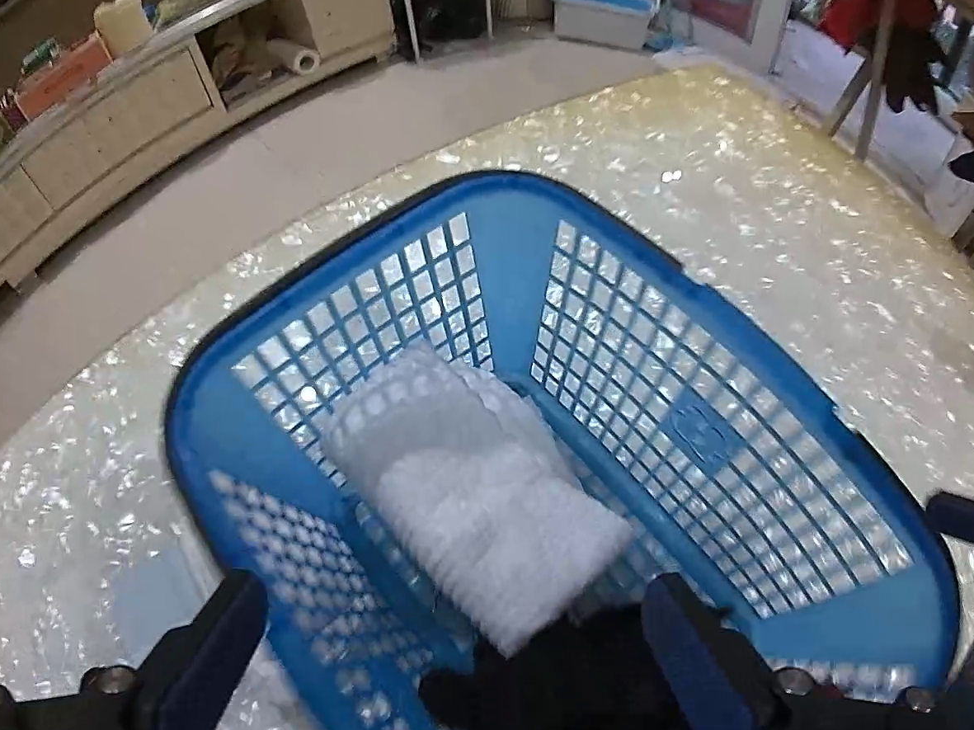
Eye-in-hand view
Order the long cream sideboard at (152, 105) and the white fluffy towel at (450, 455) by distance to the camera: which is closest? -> white fluffy towel
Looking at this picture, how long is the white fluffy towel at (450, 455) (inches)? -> 4.9
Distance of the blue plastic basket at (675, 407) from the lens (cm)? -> 19.6
